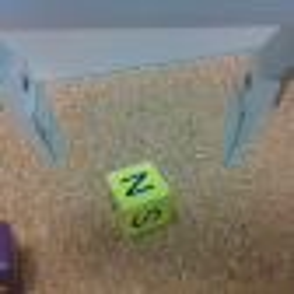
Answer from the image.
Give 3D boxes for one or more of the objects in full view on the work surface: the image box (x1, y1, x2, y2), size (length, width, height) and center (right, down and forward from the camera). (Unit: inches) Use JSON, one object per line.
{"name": "yellow-green letter cube", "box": [105, 161, 172, 238], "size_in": [1.4, 1.3, 1.4], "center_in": [-0.3, 1.5, 10.3]}

